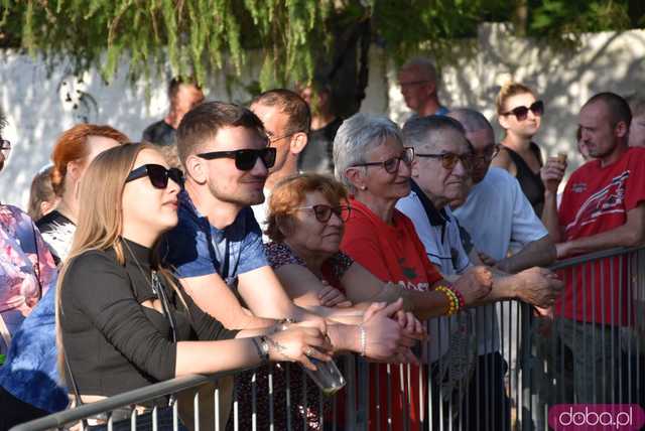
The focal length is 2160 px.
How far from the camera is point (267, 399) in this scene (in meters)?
6.63

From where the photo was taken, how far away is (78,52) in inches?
657

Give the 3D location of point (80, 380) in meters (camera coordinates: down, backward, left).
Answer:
(0.45, -5.92, 0.67)

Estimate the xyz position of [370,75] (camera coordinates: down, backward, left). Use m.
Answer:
(-1.28, -19.63, -0.44)

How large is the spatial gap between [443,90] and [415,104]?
4134mm

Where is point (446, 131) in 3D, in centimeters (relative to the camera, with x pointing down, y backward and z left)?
(-37, -951, -55)

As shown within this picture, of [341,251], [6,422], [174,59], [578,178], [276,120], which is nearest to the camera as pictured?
[6,422]

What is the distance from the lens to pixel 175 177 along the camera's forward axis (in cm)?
655

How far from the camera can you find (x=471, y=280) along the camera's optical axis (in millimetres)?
8423

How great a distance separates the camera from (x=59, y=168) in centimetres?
873

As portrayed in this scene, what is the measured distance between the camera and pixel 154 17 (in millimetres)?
15238

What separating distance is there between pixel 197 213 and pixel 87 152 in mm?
1713

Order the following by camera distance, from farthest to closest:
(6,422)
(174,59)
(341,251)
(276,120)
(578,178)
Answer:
1. (174,59)
2. (578,178)
3. (276,120)
4. (341,251)
5. (6,422)

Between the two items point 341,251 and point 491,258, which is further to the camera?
point 491,258

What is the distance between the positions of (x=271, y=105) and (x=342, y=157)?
139 cm

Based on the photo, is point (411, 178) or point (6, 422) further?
point (411, 178)

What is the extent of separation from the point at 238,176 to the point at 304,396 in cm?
83

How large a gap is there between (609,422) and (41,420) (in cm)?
607

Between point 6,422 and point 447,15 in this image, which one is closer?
point 6,422

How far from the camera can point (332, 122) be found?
592 inches

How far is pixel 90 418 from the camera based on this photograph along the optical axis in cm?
531

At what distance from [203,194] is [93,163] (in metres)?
0.71

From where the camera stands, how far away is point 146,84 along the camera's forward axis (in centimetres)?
1743
